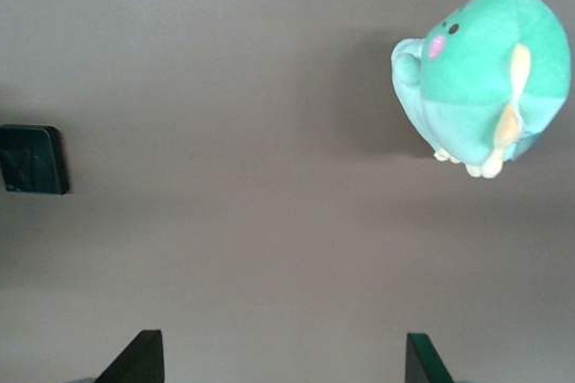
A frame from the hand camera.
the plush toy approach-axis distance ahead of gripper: 4.9 inches
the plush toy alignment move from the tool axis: right: 4.8 inches, up: 4.6 inches
